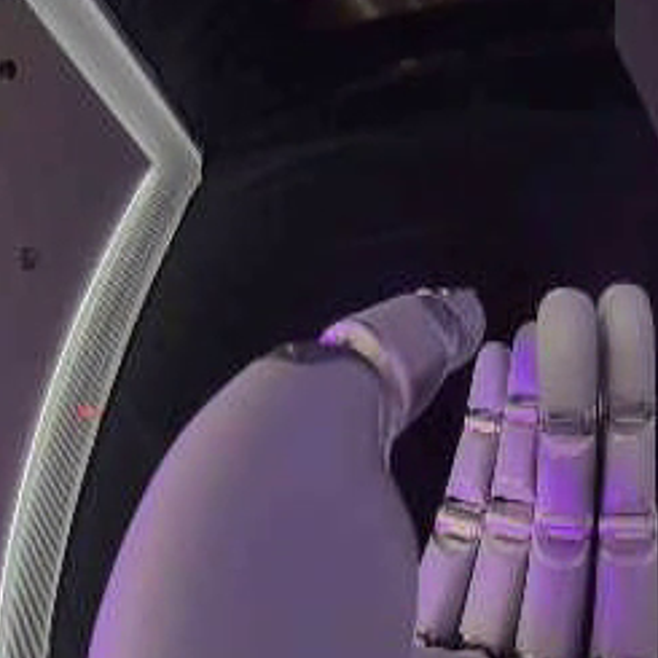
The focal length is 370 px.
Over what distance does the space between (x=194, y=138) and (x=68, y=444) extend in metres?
1.019

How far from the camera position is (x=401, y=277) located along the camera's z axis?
2.482 ft

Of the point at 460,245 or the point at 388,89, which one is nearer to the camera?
the point at 460,245

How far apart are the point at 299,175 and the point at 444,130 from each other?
1.393 ft

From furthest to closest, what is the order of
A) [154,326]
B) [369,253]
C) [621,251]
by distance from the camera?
[154,326]
[369,253]
[621,251]

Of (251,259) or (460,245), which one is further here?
(251,259)

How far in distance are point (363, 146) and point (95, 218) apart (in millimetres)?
950

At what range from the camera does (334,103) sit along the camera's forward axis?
116.6 centimetres

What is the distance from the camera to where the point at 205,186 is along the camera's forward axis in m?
1.381

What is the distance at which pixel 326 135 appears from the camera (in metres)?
1.107

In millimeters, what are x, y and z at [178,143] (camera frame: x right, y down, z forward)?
(-596, -601, 1383)

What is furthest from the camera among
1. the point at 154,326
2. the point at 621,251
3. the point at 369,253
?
the point at 154,326

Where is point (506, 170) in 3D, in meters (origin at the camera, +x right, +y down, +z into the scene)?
(0.374, -0.296, 0.741)

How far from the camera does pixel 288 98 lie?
1.227m

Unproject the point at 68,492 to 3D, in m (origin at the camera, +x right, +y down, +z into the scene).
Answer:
(-0.915, 0.390, 1.055)

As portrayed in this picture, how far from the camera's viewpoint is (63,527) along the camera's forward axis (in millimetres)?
1022

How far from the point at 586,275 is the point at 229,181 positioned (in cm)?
113.6

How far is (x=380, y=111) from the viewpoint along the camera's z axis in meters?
1.031

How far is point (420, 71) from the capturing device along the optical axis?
40.36 inches

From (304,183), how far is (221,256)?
300mm

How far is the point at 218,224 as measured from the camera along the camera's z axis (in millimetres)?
1207

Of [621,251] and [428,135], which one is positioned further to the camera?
[428,135]

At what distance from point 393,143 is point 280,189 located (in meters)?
0.351
